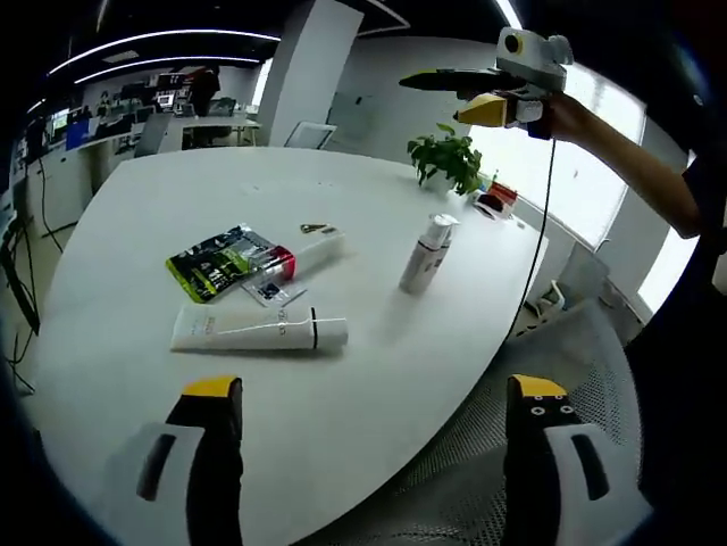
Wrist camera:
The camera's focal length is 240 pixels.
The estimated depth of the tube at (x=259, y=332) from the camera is 20.8 cm.
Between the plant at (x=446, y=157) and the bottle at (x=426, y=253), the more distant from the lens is the plant.
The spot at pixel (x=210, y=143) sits 247.5 cm from the camera.
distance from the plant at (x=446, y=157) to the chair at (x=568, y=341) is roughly 92.7 cm
